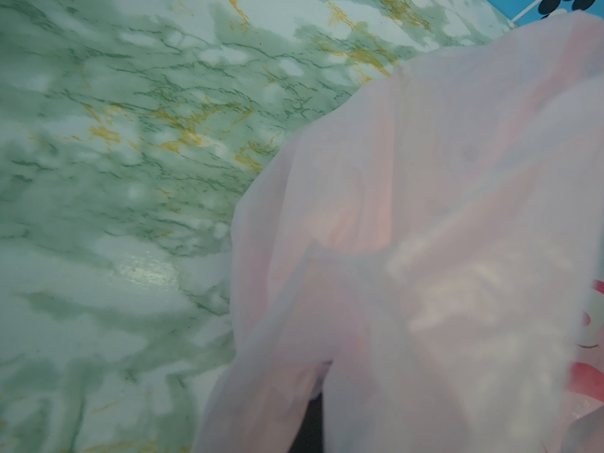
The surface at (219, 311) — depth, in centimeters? Its depth is about 14.9cm.
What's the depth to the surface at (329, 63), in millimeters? Estimated at 196mm.
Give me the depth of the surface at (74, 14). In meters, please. Its depth is about 0.155m.
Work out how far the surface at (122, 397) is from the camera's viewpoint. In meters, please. It's roughly 0.134m from the lens.
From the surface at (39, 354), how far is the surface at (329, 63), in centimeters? That's roughly 22.8cm.
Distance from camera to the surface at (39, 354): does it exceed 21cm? no
